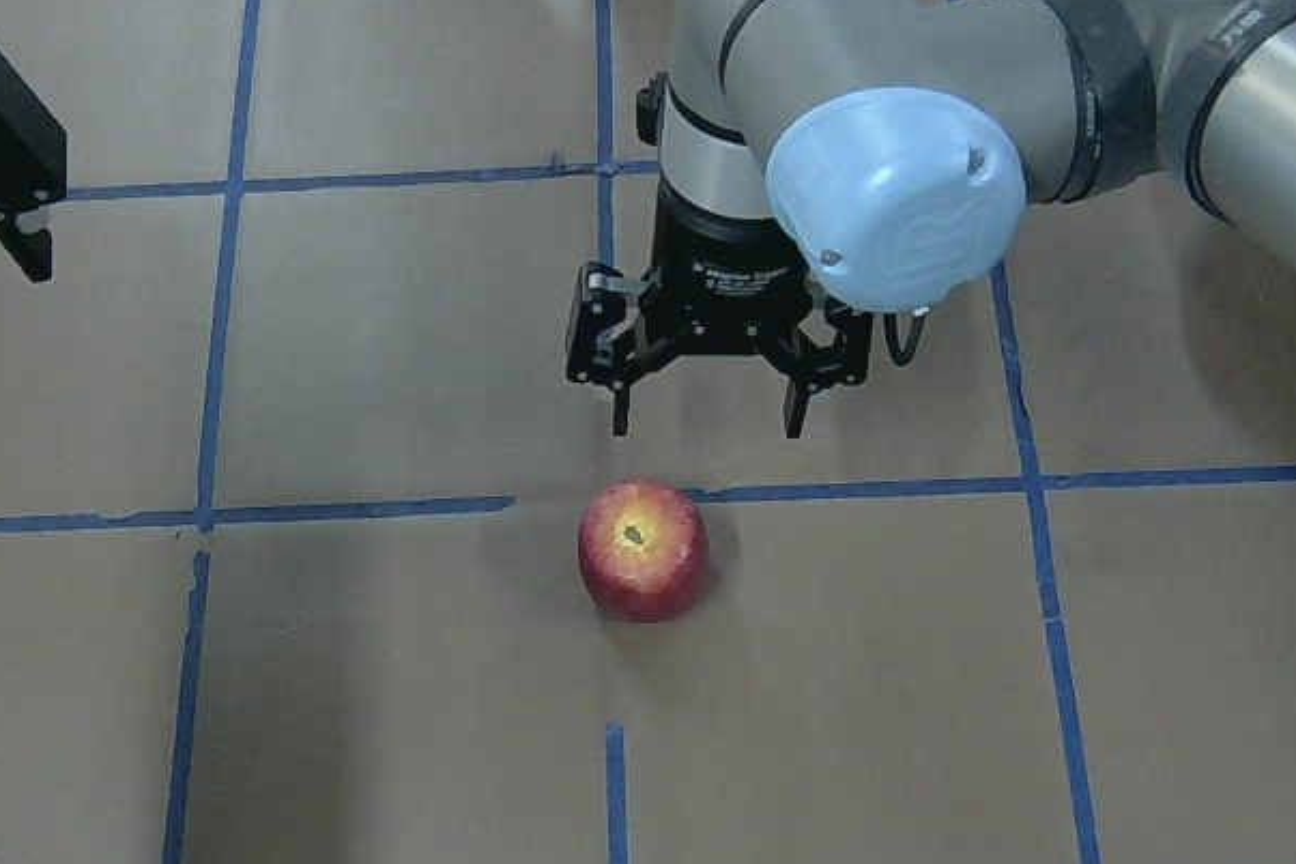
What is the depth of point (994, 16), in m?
0.504
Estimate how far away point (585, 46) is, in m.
1.029
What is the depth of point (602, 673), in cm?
84.1
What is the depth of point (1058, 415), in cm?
89.7
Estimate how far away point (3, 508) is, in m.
0.904
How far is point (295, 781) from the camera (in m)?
0.828
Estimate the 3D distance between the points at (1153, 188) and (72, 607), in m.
0.712
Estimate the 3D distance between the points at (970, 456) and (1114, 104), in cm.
39.6
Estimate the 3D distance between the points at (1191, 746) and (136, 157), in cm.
75.0
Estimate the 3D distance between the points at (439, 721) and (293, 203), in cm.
37.1
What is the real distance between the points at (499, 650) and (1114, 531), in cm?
35.9
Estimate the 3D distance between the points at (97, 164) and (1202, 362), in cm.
71.6
